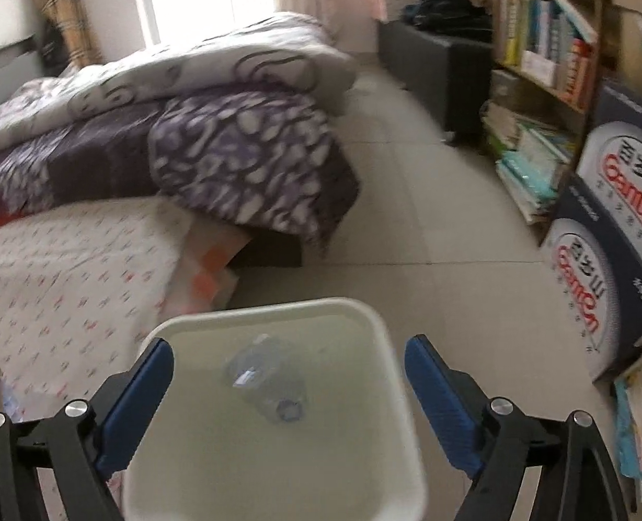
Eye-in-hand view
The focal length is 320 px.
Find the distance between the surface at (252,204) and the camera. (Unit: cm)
In camera coordinates, the surface at (252,204) has a depth of 46.2 cm.
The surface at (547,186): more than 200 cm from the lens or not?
No
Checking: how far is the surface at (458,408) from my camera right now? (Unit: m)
In this image, the depth of the surface at (458,408) is roughly 0.077 m.
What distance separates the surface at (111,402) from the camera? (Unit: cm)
In this image, the depth of the surface at (111,402) is roughly 6.9 cm.
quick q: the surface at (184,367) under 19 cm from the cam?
No
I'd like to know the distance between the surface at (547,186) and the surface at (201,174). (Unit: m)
The distance separating the surface at (547,186) and the surface at (201,174) is roughly 0.766 m.
